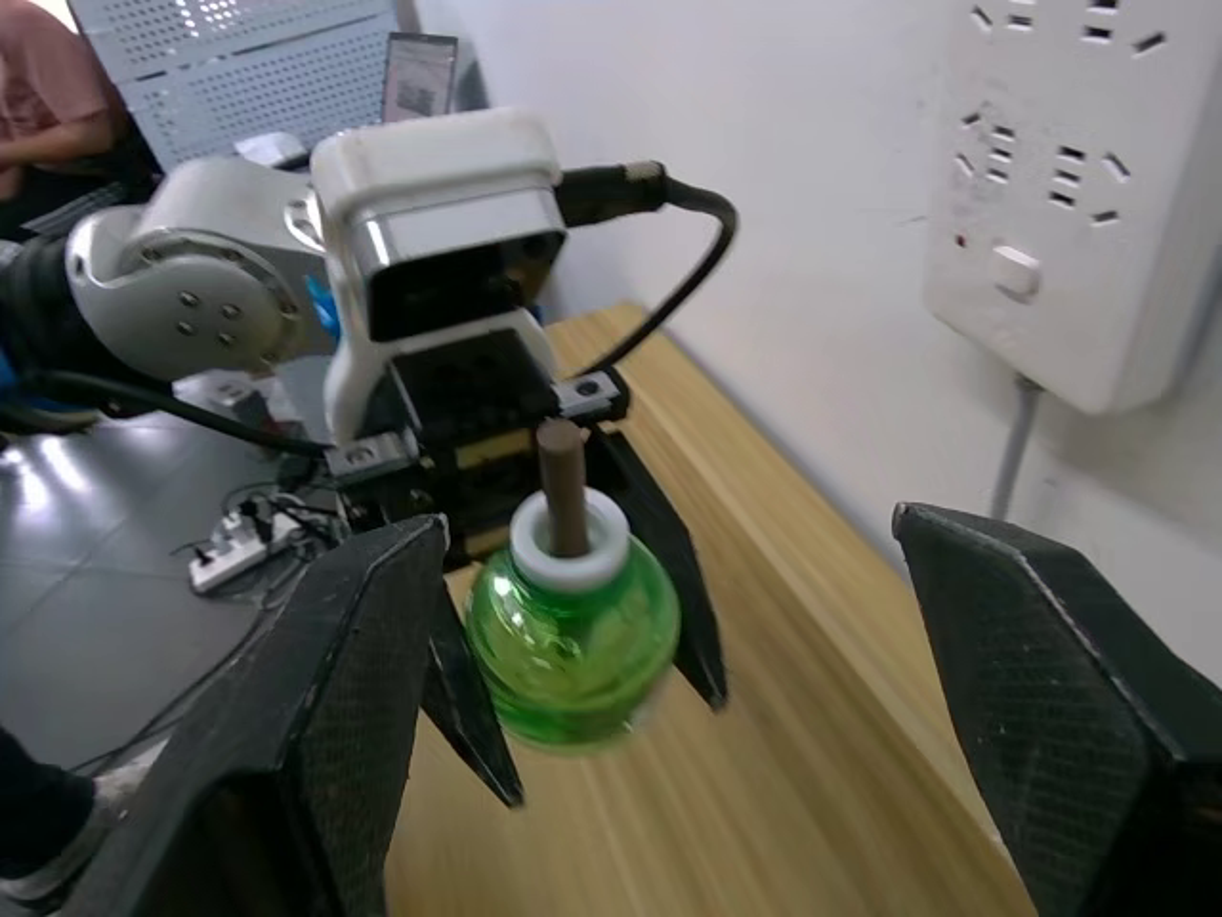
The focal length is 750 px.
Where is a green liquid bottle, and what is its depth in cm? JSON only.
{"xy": [575, 635], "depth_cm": 12.6}
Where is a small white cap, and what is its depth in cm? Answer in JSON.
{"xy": [562, 574], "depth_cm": 12.0}
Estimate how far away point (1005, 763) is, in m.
0.076
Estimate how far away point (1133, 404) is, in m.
0.207
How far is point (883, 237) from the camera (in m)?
0.303
